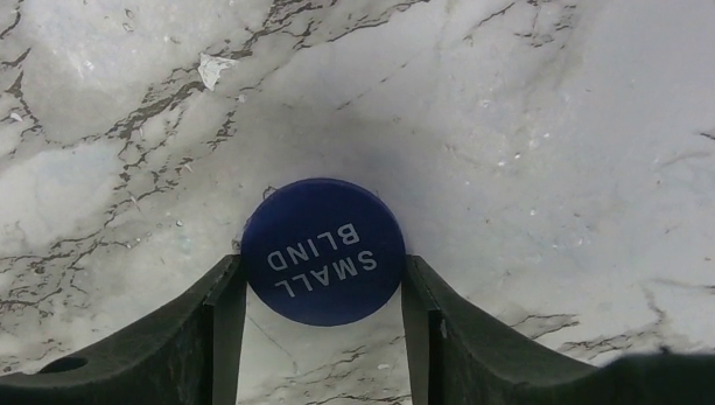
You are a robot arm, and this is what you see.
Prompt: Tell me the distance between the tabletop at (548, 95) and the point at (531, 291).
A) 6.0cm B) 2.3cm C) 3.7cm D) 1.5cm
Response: A

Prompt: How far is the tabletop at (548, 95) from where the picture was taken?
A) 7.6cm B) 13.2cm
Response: B

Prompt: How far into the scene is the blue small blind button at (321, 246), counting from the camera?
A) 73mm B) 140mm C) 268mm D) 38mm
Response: B

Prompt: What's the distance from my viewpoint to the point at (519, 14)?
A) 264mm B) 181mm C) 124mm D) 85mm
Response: C

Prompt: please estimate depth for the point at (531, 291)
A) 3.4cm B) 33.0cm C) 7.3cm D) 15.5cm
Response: D

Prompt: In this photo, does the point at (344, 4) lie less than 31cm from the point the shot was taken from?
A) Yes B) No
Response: A

